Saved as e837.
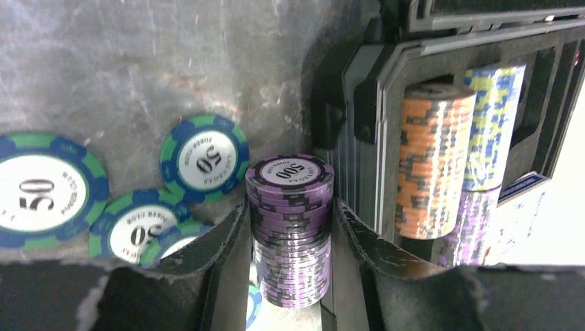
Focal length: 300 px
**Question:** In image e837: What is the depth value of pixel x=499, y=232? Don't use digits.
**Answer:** twenty-four centimetres

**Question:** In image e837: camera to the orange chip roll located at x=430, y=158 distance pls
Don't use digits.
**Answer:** thirteen centimetres

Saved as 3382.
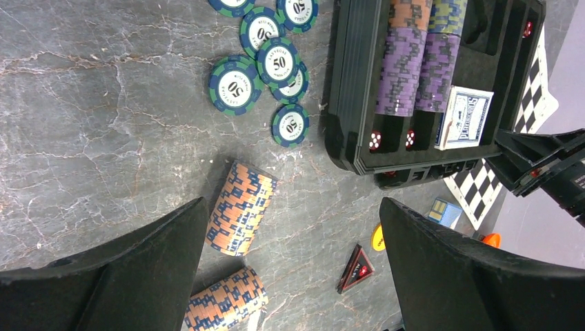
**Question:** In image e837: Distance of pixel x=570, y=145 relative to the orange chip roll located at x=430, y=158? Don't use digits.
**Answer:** sixty-two centimetres

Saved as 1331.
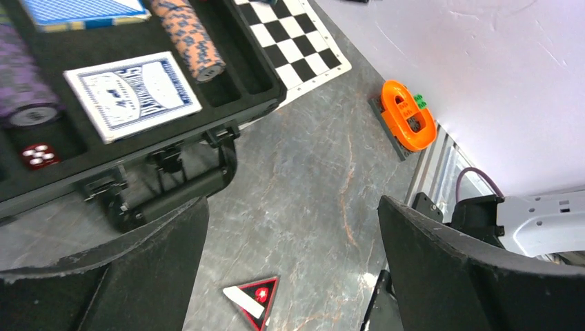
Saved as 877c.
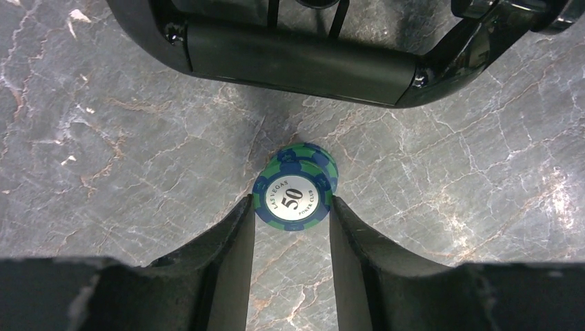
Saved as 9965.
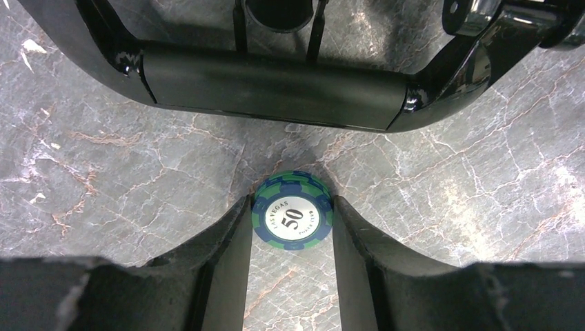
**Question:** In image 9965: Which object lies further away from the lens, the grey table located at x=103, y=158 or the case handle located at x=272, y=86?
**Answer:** the grey table

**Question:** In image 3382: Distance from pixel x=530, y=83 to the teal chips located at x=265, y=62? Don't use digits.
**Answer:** fifty-eight centimetres

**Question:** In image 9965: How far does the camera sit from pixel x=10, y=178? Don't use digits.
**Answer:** fourteen centimetres

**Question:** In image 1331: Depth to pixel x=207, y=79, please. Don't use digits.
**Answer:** thirty-three centimetres

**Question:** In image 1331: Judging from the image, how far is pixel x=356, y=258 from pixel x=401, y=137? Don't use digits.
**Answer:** twenty-four centimetres

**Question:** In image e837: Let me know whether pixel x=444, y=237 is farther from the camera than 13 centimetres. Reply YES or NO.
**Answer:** YES

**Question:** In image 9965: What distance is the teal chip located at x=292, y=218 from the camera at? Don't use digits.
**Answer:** fourteen centimetres

